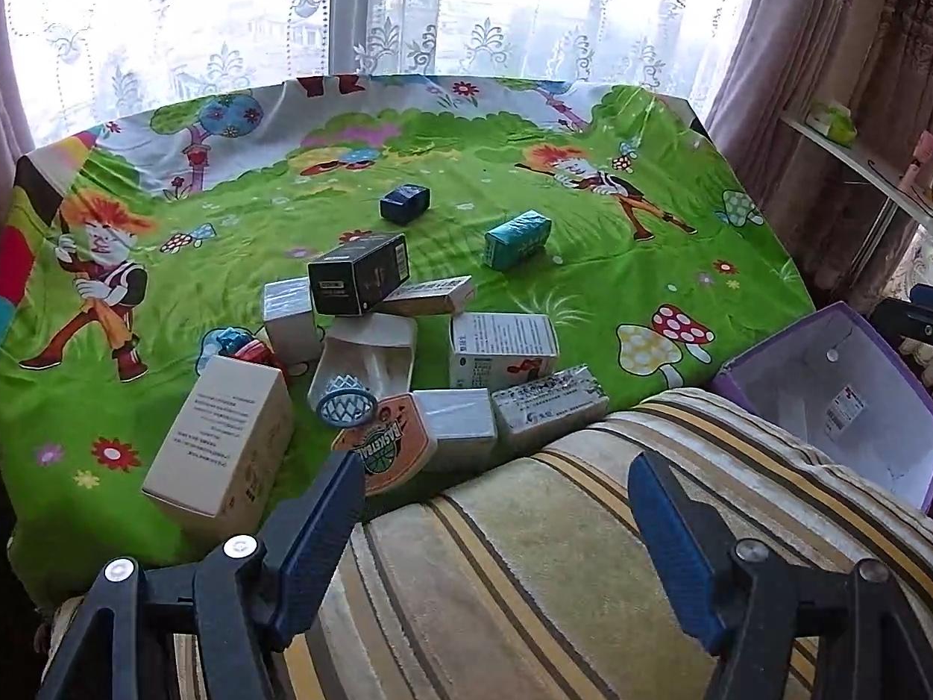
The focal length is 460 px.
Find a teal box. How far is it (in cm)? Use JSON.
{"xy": [517, 240], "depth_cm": 39.8}
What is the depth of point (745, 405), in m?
0.33
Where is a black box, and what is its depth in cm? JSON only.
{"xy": [359, 272], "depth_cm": 29.7}
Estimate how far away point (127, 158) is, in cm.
42.6
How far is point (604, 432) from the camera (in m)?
0.26
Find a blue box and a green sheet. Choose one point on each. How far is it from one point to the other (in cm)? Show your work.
Blue box: at (403, 203), depth ≈ 42.9 cm
Green sheet: at (652, 266), depth ≈ 45.6 cm
Gap across the image ≈ 25.9 cm
Depth gap = 45.6 - 42.9 = 2.7 cm
Distance = sqrt(gap across the image^2 + depth gap^2) = sqrt(25.9^2 + 2.7^2) = 26.0 cm
